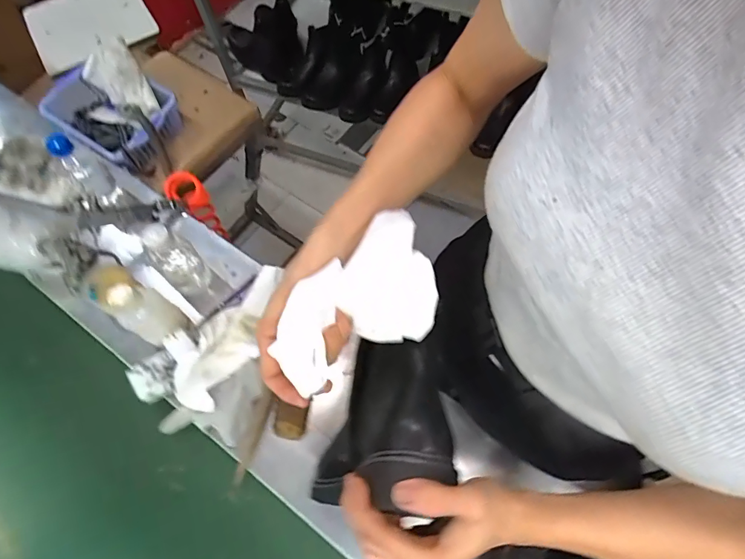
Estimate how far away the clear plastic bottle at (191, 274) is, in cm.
60.9
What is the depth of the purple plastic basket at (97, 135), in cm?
79.5
